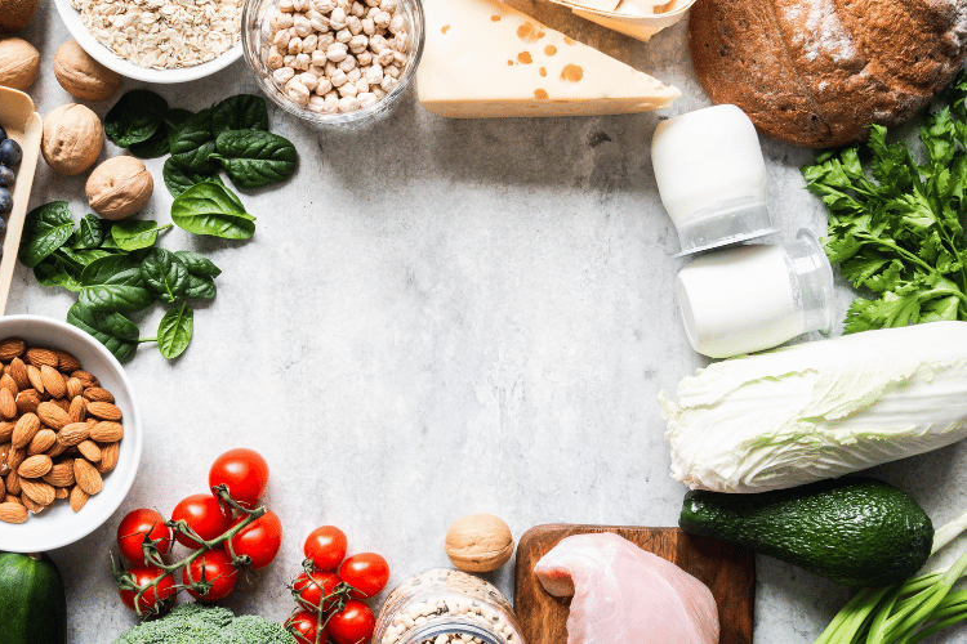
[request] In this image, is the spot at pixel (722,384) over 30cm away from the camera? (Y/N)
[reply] Y
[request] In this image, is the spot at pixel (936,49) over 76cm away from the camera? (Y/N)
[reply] N
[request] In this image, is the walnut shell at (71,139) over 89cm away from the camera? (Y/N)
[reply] N
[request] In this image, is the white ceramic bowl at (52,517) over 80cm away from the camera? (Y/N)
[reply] N
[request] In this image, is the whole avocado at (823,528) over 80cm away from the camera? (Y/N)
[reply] N
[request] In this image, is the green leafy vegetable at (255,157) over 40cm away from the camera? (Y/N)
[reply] Y
